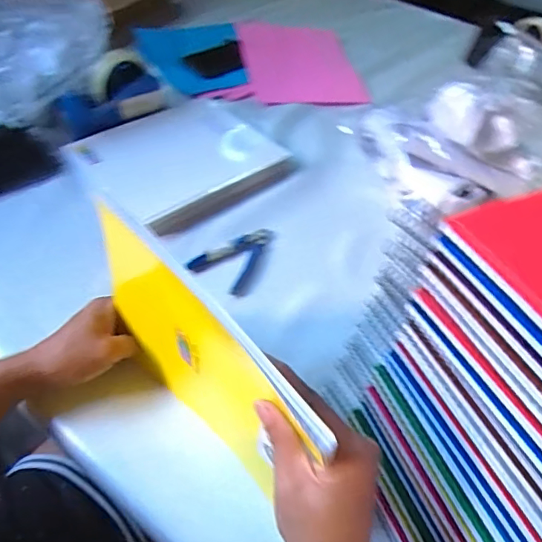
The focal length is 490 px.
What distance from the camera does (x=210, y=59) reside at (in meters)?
0.987

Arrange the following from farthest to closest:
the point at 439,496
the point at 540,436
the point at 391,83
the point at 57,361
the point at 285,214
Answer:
the point at 391,83
the point at 285,214
the point at 57,361
the point at 439,496
the point at 540,436

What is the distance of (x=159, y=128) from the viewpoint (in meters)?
0.726

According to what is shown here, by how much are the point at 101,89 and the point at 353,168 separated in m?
0.390

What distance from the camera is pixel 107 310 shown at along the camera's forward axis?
0.455m

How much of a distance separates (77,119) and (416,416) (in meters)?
0.603

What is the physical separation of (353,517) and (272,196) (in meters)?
0.489

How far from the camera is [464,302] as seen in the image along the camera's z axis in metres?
0.296

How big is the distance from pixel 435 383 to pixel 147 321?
0.877ft

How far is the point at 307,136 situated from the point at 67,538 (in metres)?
0.631

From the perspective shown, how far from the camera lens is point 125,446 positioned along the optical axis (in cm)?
44.0

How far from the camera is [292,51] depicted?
1006 millimetres

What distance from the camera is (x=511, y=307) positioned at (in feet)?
0.854

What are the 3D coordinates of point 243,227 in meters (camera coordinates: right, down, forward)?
(-0.037, -0.057, 0.642)

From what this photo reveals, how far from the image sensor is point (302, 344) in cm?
52.2

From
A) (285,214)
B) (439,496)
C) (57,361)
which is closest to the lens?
(439,496)

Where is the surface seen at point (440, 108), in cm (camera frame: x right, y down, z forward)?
(24.5, -23.4, 70.6)

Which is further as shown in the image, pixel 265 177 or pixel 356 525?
pixel 265 177

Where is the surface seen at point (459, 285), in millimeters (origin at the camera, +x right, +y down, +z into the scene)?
(113, 9, 295)

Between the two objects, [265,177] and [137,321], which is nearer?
[137,321]

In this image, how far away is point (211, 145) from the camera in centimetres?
71.6

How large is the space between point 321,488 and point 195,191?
1.476 ft

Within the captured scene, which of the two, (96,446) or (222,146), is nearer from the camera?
(96,446)
